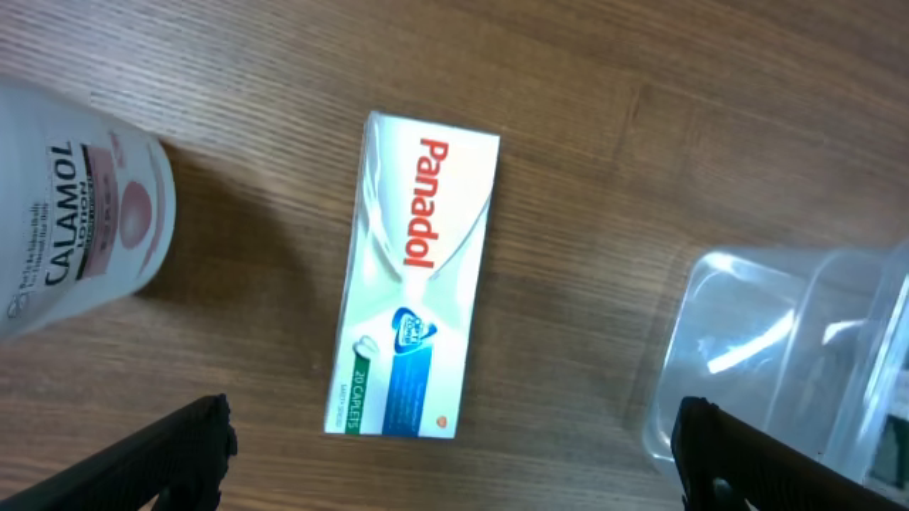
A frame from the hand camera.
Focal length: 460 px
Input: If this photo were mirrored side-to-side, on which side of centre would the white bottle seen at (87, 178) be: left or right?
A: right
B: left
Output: A
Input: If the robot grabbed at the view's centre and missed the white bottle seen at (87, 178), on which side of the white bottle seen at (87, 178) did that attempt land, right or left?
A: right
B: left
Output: A
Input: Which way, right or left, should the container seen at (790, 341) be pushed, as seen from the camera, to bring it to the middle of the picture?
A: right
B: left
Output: B
